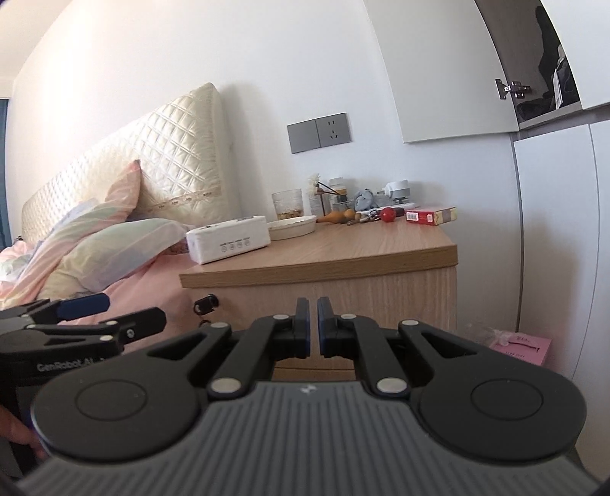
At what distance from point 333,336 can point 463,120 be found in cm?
76.0

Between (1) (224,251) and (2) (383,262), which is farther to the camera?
(1) (224,251)

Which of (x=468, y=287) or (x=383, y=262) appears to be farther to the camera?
(x=468, y=287)

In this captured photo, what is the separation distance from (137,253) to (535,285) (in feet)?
3.247

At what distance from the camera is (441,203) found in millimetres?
723

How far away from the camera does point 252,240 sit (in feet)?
1.635

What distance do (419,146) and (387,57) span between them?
27.2cm

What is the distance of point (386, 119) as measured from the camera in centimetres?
71.7

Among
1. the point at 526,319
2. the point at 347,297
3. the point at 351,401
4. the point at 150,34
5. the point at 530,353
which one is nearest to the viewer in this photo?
the point at 351,401

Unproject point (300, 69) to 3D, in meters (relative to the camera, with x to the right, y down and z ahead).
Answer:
(-0.026, -0.496, 0.743)

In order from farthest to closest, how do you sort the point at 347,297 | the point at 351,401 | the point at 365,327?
the point at 347,297, the point at 365,327, the point at 351,401

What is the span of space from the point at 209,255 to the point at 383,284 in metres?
0.285

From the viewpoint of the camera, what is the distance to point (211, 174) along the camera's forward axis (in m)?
0.748

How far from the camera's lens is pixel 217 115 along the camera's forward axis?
77.4cm

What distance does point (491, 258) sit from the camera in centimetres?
71.1

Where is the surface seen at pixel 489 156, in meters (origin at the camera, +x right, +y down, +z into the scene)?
(0.502, -0.222, 0.656)

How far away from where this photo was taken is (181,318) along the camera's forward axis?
0.494m

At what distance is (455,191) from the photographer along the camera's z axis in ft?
2.317

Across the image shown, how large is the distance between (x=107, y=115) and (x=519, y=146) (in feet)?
5.094

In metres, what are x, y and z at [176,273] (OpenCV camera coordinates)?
(-0.287, 0.081, 0.561)

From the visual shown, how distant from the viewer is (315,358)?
15.24 inches

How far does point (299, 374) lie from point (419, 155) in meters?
0.620
